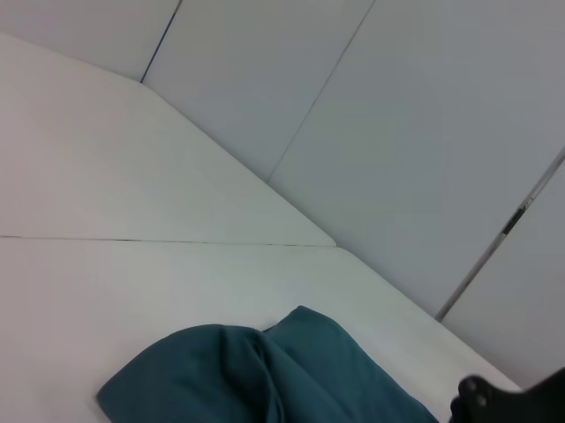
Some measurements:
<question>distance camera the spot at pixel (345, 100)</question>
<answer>about 91 centimeters</answer>
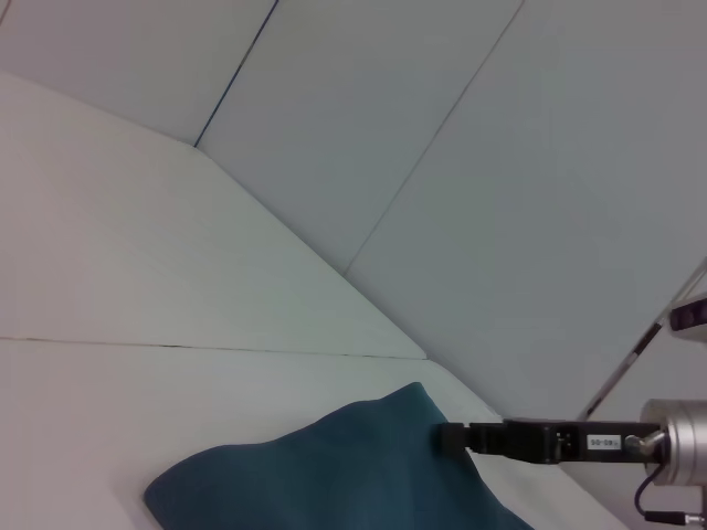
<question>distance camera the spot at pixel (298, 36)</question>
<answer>about 108 centimeters</answer>
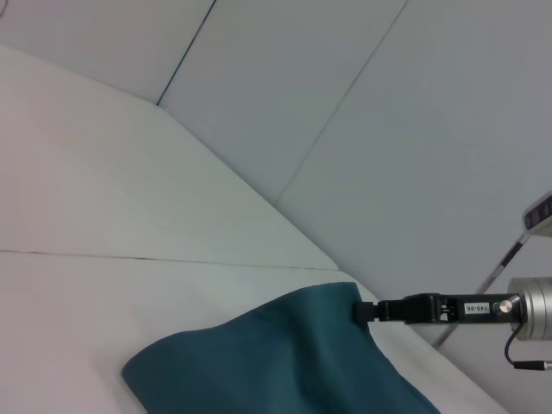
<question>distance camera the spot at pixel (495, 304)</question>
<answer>about 48 centimeters</answer>
